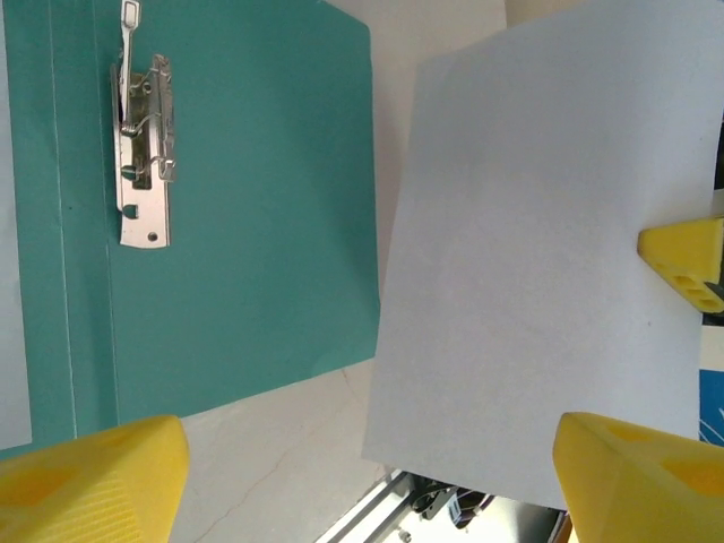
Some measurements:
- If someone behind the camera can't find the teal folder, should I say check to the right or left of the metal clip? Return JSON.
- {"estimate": "right"}
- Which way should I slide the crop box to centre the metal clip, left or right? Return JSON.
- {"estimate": "left"}
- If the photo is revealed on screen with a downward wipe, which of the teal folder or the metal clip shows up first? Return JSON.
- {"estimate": "the metal clip"}
